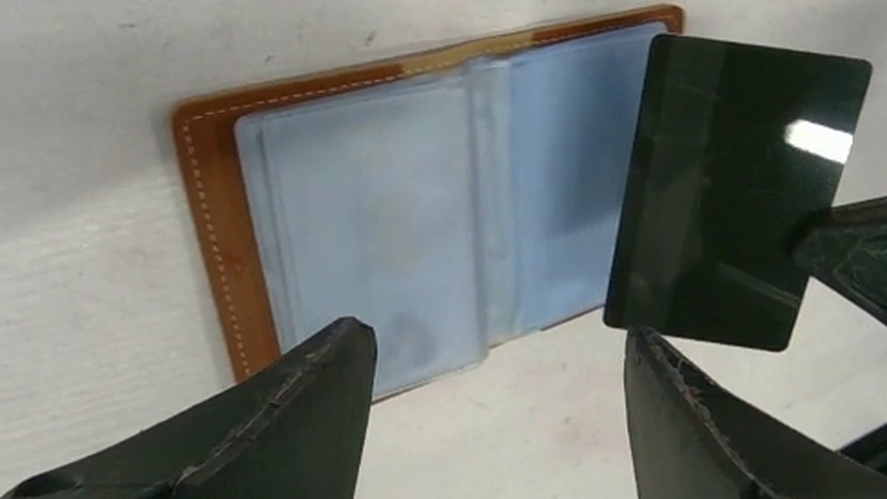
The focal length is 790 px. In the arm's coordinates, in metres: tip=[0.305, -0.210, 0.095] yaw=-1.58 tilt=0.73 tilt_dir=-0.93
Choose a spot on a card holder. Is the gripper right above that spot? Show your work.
Card holder: pixel (410, 215)
Spot straight below the gripper: (330, 201)
Gap right in the image ≈ 0.023 m
Gap up in the image ≈ -0.009 m
Image right, in the arm's axes = (cos(yaw), sin(yaw)) = (cos(-1.58), sin(-1.58)) = (-0.009, -1.000)
Image up, in the arm's axes = (-sin(yaw), cos(yaw)) = (1.000, -0.009)
Move = gap right × image right + gap up × image up = 0.023 × (-0.009, -1.000) + (-0.009) × (1.000, -0.009) = (-0.009, -0.023) m
Goal = tip + move = (0.305, -0.210) + (-0.009, -0.023) = (0.296, -0.233) m
Distance to move = √((-0.009)² + (-0.023)²) = 0.025 m
Lined up (within 0.02 m)? 0.025 ≥ 0.02, so no
